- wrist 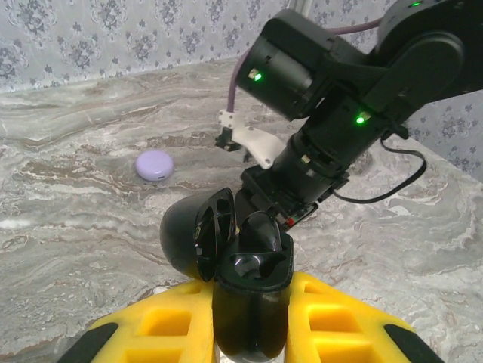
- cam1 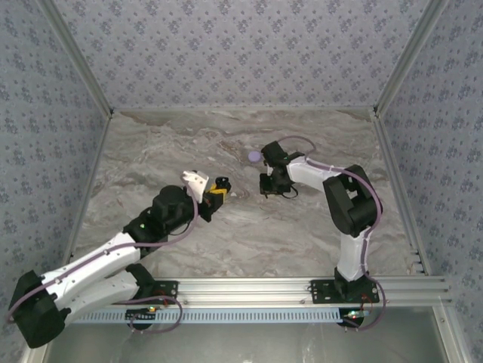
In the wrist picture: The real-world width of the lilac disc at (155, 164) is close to 4.9 centimeters.
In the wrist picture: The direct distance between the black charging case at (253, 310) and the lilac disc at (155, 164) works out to 34.7 centimeters.
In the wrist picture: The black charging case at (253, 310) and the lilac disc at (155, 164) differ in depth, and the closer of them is the black charging case.
